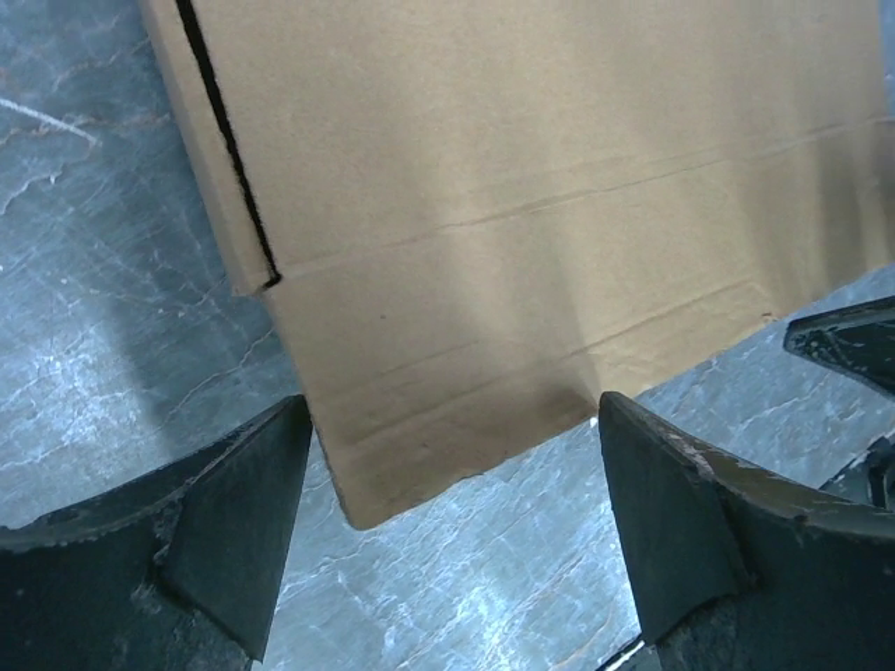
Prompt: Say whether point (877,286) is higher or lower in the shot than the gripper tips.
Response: Higher.

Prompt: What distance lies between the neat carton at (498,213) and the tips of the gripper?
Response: 5.3 centimetres.

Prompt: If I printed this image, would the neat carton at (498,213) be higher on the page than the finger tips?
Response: Yes.

